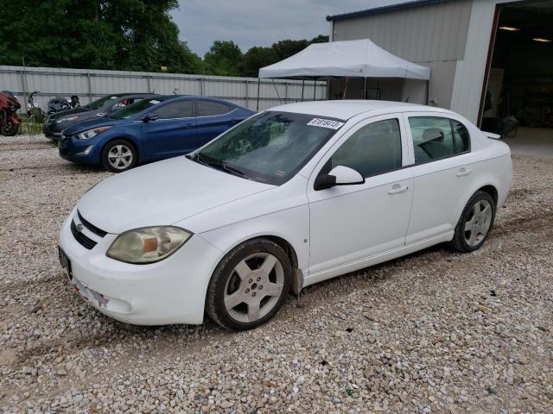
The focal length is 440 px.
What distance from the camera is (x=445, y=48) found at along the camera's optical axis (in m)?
13.5

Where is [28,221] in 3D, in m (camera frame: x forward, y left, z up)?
(5.33, 3.01, -0.17)

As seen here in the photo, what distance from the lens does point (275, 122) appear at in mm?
3957

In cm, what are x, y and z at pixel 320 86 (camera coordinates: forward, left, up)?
(2459, -250, 677)

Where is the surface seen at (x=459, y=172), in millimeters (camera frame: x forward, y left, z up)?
(4207, -1755, 336)

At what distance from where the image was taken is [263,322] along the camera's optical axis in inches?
126

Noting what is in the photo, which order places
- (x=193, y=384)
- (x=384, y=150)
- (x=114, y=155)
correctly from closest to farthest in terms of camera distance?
(x=193, y=384) → (x=384, y=150) → (x=114, y=155)

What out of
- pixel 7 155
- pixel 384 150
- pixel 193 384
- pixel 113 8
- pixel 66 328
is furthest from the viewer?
pixel 113 8

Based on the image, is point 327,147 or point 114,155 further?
point 114,155

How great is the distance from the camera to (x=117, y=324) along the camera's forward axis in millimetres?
3207

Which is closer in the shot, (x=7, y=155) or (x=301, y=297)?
(x=301, y=297)

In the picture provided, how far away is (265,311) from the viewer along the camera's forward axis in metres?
3.19

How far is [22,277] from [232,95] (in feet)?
62.8

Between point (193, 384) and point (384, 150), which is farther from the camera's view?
point (384, 150)

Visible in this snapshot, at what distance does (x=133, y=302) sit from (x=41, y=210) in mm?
3806

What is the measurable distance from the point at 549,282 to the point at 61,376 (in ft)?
13.5

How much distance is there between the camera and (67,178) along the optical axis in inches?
299

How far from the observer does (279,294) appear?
3.22 m

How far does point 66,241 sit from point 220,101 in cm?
660

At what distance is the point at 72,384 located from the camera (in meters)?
2.60

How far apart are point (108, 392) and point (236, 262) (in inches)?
42.0

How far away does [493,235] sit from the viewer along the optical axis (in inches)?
209

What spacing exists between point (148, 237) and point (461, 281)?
2874 millimetres
